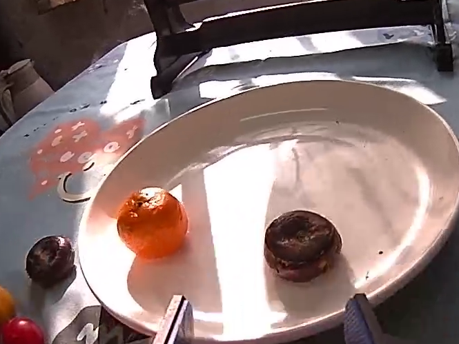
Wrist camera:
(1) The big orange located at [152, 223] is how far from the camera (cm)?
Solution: Looks like 25.1 centimeters.
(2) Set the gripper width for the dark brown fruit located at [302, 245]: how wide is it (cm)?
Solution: 4.0 centimeters
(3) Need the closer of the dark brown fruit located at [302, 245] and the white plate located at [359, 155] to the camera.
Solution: Going with the dark brown fruit.
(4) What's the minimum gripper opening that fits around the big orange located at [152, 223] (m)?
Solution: Something like 0.046 meters.
